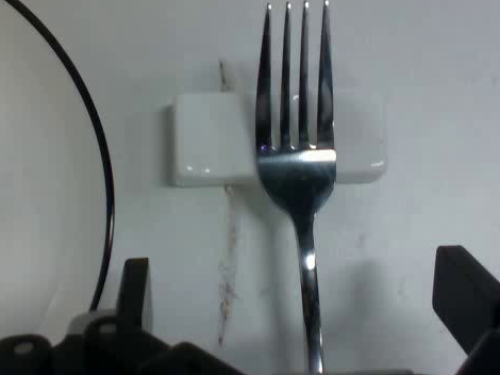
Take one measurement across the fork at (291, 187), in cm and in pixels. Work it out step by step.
Physical span ≈ 2.3 cm
Endpoints: (265, 189), (333, 185)
Apparent span = √((333 - 265)² + (189 - 185)²) = 68 px
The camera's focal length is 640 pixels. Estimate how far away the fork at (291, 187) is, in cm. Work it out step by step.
Depth = focal length × physical span / apparent span = 640 × 2.3 / 68 = 21.6 cm
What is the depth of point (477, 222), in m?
0.24
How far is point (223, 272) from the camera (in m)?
0.24
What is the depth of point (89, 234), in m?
0.23
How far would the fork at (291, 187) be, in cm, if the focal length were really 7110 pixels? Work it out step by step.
Depth = focal length × physical span / apparent span = 7110 × 2.3 / 68 = 240.5 cm
